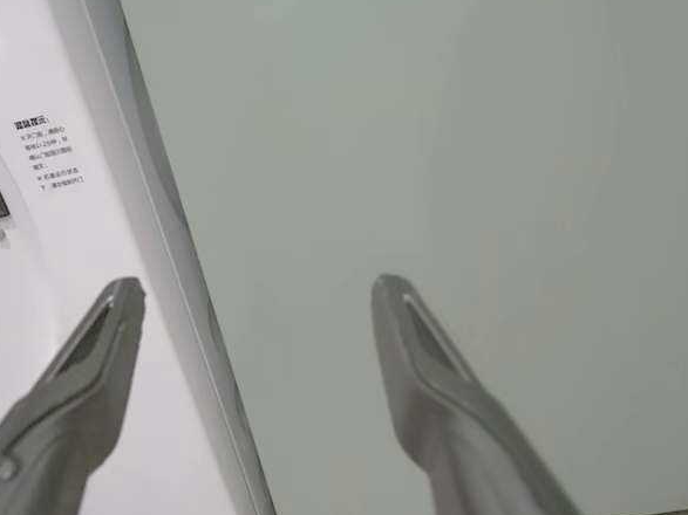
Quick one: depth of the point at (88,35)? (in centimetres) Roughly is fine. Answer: I'd estimate 33 centimetres.
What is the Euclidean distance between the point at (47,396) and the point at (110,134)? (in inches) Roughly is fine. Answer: About 12 inches, straight-line.
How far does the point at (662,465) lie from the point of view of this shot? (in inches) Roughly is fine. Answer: Somewhere near 21 inches.
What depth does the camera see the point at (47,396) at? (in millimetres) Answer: Estimated at 77 millimetres.
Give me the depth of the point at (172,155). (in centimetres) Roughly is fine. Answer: The depth is 37 centimetres.
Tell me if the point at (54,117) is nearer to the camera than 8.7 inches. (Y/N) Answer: N
